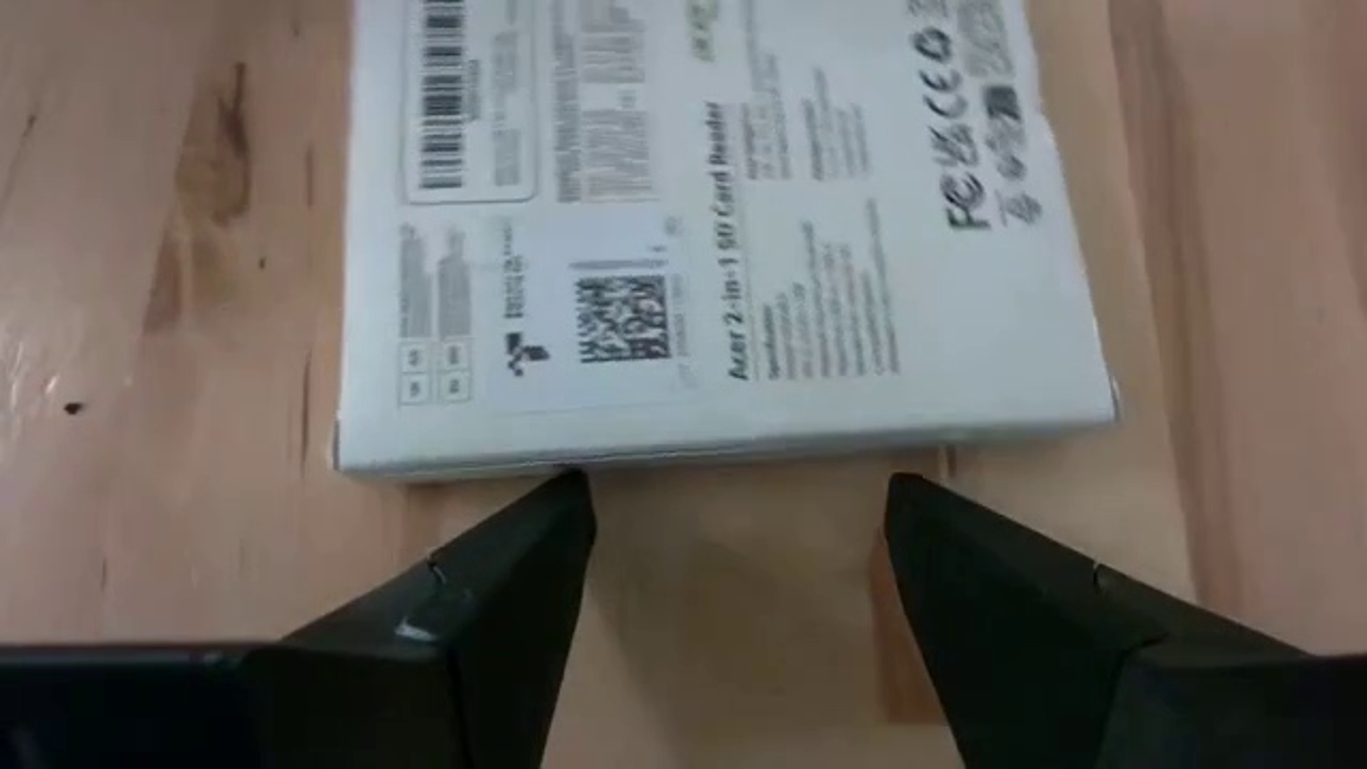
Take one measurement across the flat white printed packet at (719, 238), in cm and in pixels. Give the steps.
True span ≈ 10.7 cm
Edges: (347, 238), (1075, 238)
Span in the image = 1075 − 347 = 728 px
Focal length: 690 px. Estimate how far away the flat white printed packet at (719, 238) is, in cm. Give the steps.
Depth = focal length × true span ÷ span in the image = 690 × 10.7 ÷ 728 = 10.1 cm
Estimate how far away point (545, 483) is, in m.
0.103
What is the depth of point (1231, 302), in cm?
12.2
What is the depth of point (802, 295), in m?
0.102
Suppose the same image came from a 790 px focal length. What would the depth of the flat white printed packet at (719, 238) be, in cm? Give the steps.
Depth = focal length × true span ÷ span in the image = 790 × 10.7 ÷ 728 = 11.6 cm
